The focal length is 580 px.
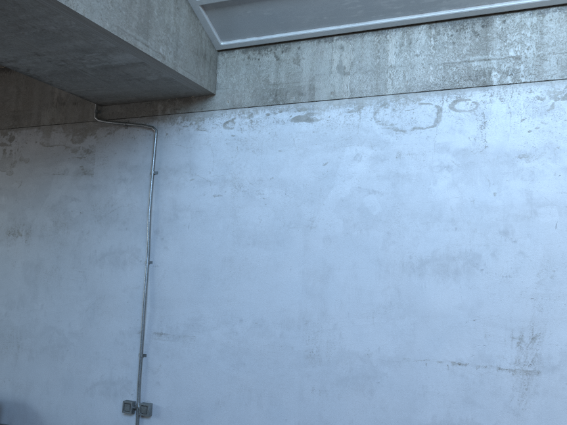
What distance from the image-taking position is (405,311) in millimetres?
3713

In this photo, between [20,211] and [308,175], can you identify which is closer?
[308,175]

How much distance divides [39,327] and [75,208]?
1028 millimetres

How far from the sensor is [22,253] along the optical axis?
5.02 metres

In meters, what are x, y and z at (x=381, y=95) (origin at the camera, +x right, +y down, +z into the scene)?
(0.66, -0.79, 3.94)

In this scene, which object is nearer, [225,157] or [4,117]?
[225,157]

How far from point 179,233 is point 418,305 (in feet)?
6.07

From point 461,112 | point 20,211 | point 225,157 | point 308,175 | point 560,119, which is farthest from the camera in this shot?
point 20,211

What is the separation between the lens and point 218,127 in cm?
440

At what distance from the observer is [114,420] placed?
4.47 meters

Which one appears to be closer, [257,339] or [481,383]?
[481,383]

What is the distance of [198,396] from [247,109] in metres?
2.12

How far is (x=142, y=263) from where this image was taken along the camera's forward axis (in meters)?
4.53

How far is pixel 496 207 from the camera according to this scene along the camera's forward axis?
3566 mm

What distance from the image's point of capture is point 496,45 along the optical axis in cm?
367

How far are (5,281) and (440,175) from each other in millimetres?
3757

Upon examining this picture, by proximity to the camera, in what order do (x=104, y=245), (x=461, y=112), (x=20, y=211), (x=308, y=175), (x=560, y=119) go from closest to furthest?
(x=560, y=119)
(x=461, y=112)
(x=308, y=175)
(x=104, y=245)
(x=20, y=211)

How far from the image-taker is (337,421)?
150 inches

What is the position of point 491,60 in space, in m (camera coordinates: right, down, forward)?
(1.32, -0.97, 3.67)

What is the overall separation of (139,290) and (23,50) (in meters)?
1.91

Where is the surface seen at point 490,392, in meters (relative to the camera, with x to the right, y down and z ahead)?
(1.22, 1.06, 3.47)

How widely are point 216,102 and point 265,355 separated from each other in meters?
1.91

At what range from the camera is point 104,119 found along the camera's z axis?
485 cm
